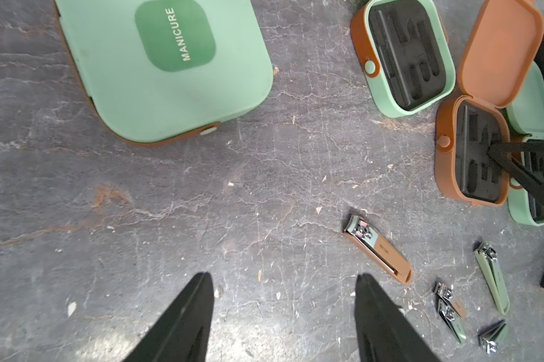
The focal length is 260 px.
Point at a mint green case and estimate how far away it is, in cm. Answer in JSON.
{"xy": [158, 21], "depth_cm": 15.0}
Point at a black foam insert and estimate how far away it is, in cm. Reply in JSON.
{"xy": [400, 24], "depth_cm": 25.9}
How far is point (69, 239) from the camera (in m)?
0.145
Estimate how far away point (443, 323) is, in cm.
26.2
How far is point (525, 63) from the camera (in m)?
0.311
